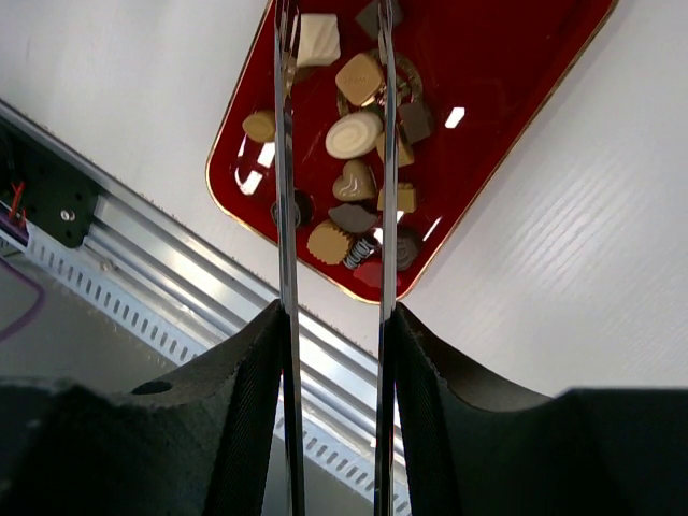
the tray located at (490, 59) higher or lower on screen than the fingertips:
higher
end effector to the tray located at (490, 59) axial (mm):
158
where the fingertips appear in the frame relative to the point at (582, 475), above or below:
above
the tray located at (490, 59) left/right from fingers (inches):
3.3 right
